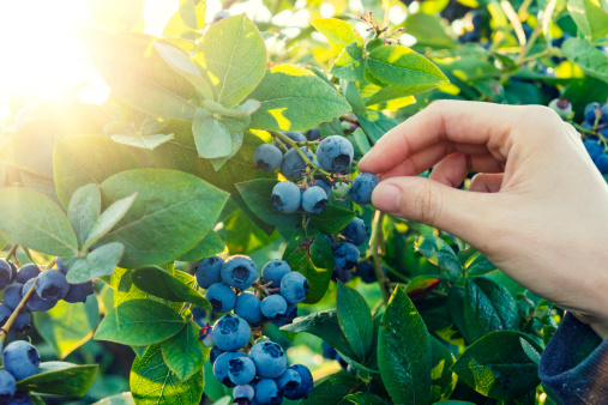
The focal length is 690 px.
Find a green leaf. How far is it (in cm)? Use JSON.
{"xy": [161, 213], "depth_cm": 26.9}
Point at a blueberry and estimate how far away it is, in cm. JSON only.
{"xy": [335, 153], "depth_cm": 31.5}
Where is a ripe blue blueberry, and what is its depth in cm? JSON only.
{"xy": [230, 332], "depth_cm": 29.3}
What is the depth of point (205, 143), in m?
0.273
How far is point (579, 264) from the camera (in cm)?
31.0
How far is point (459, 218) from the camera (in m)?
0.323
